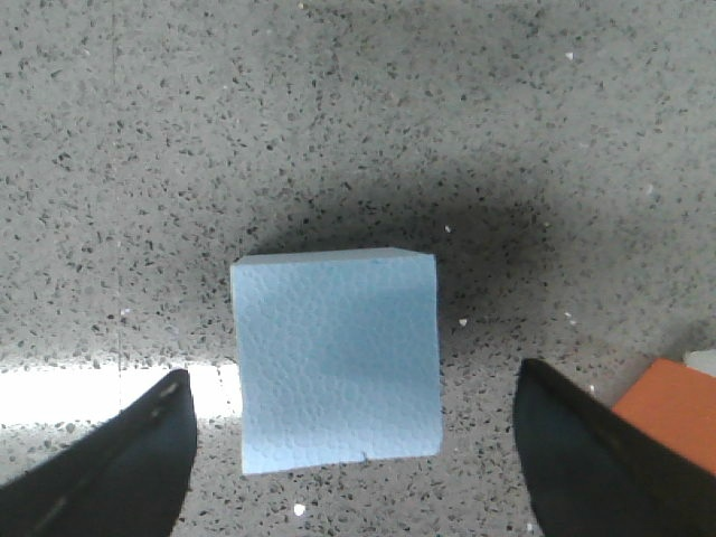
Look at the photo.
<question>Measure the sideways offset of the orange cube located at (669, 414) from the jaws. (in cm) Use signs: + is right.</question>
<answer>11.4</answer>
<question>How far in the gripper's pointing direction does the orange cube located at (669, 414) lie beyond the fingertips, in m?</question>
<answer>0.076</answer>
